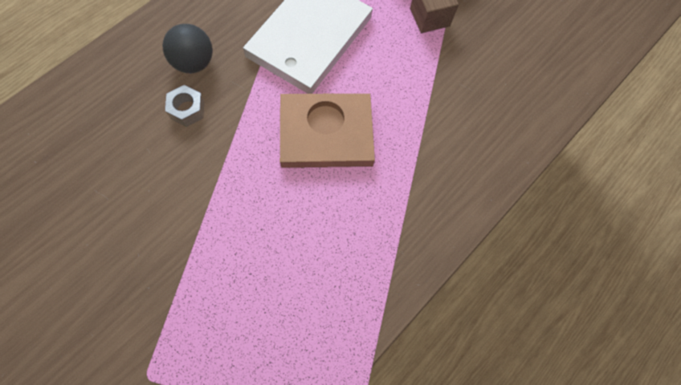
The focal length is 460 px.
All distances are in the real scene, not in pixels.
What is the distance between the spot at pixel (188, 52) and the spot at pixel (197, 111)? Approx. 2.6 inches
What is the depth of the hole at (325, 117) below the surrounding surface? Approx. 0.5 inches
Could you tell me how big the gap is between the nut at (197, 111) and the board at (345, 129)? Approx. 3.6 inches
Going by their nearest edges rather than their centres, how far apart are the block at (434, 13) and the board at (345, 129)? Approx. 4.8 inches
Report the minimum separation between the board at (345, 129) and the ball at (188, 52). Approx. 3.7 inches
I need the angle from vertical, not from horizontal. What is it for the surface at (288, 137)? Approx. 90 deg
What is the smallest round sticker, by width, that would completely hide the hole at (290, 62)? Approx. 0.6 inches
